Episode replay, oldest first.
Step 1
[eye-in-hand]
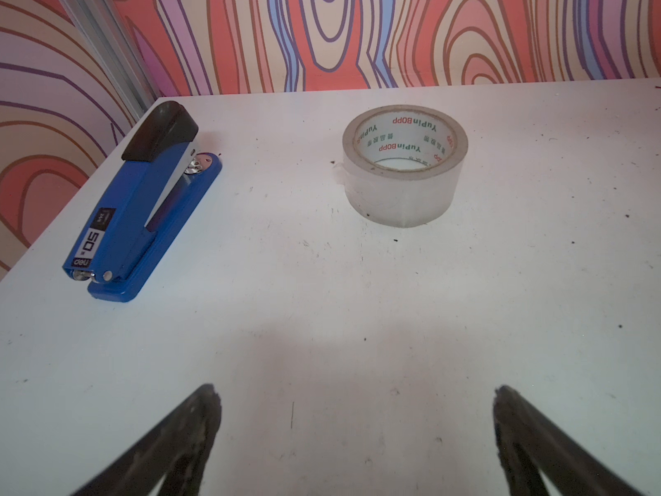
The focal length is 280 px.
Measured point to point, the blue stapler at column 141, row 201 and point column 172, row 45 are 28 centimetres apart.
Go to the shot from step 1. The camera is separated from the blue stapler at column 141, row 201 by 21 centimetres.
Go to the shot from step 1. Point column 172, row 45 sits 38 centimetres from the camera.
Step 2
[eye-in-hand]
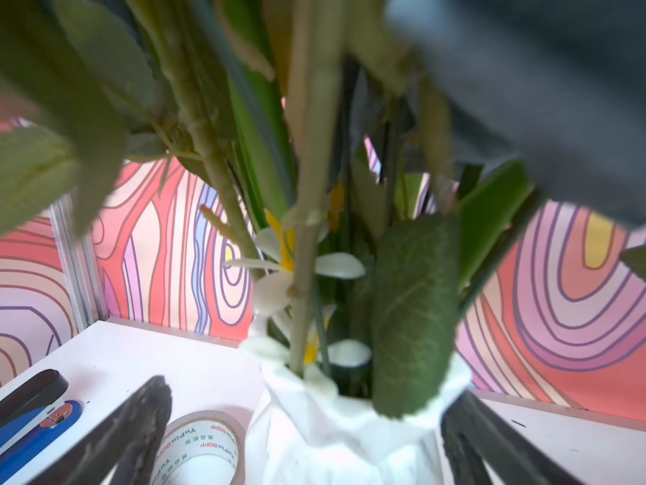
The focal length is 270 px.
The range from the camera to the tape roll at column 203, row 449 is 27 centimetres.
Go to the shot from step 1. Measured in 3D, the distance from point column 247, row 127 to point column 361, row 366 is 28 centimetres.
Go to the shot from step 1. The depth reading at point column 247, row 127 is 33 centimetres.
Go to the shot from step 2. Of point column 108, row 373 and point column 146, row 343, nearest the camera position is point column 108, row 373.
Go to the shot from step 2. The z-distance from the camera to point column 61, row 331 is 43 centimetres.
